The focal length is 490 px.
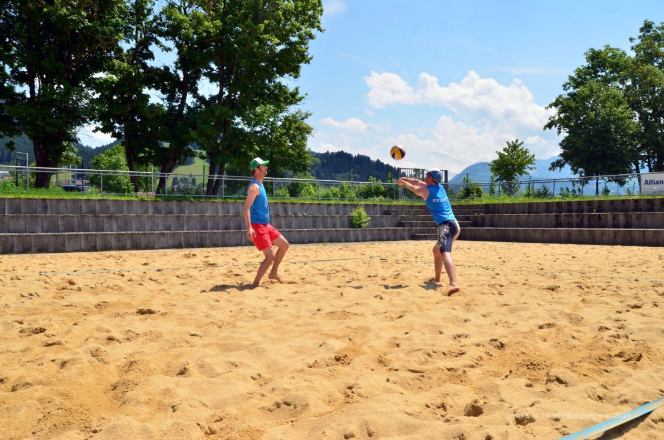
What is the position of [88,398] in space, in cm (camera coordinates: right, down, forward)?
(-155, 113, 311)

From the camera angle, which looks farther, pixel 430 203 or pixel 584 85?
pixel 584 85

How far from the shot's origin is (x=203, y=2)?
20547mm

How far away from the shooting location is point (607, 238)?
15.0m

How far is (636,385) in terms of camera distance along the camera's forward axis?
10.6 ft

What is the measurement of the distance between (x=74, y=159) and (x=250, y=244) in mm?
15249

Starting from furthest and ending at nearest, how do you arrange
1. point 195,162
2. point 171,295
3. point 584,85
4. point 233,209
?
point 584,85, point 195,162, point 233,209, point 171,295

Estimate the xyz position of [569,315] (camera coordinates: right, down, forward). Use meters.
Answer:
(2.53, 1.01, 5.19)

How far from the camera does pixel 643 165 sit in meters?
38.5

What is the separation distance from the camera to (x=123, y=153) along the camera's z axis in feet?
151

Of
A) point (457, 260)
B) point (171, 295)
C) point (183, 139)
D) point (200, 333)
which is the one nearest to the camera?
point (200, 333)

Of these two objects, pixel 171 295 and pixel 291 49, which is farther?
pixel 291 49

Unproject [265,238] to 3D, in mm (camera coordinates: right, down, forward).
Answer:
(-1004, 272, 7363)

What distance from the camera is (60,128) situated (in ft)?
57.6

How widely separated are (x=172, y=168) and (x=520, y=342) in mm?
20739

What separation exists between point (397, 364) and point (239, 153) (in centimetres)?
2020

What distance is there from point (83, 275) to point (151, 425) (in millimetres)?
6119

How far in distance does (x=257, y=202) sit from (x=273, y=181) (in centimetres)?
1107

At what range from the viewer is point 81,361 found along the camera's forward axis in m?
3.74

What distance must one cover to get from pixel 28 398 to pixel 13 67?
17886mm

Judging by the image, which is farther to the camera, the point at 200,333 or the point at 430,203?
the point at 430,203

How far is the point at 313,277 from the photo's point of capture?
323 inches

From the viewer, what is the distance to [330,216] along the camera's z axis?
18000 millimetres
